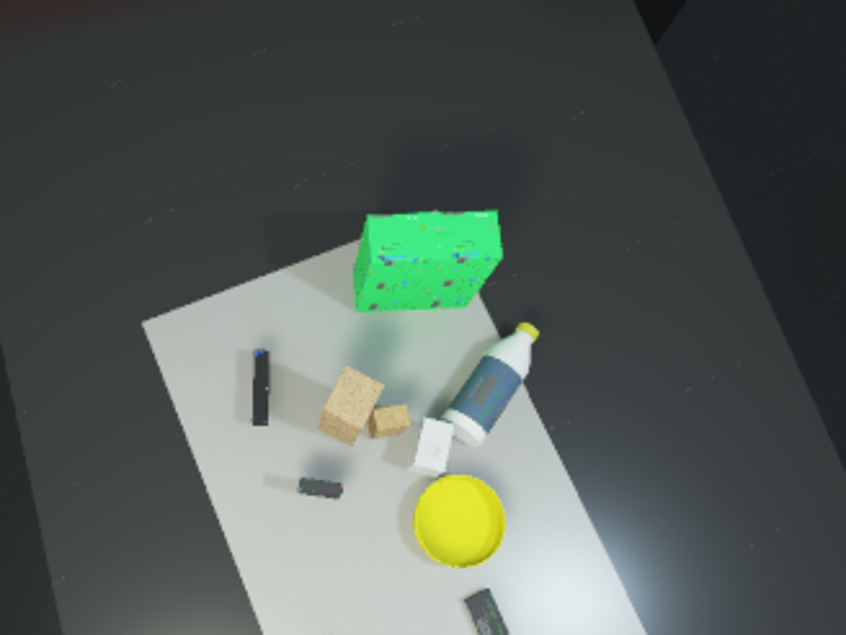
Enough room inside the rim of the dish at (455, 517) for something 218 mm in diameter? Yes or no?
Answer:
No.
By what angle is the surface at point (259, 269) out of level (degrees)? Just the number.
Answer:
2
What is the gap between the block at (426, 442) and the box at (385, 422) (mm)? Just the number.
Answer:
17
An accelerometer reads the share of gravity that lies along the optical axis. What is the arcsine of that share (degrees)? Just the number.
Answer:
71
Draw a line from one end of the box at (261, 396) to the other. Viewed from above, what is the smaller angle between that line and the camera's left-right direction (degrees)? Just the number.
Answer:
89
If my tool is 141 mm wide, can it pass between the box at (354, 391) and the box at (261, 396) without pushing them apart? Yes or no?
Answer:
No.
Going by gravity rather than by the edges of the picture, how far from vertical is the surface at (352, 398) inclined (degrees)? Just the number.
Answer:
90
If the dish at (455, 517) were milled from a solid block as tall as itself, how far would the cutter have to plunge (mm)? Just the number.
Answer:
29
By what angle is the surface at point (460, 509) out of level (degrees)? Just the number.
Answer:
0
